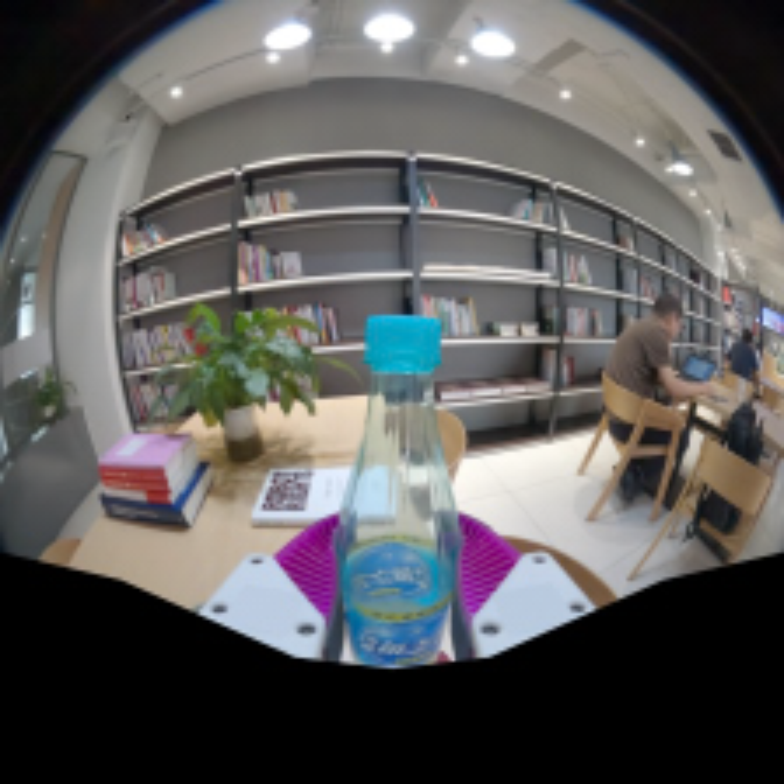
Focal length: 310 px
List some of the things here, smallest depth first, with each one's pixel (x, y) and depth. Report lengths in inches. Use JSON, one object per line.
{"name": "book", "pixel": [159, 456], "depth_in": 16.0}
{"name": "book", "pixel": [288, 495], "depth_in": 19.6}
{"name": "potted green plant", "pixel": [232, 372], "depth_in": 19.6}
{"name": "wooden chair", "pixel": [453, 435], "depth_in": 33.6}
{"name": "wooden chair", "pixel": [621, 404], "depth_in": 43.4}
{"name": "gray bookshelf", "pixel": [379, 232], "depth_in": 73.6}
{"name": "book", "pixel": [453, 390], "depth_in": 79.1}

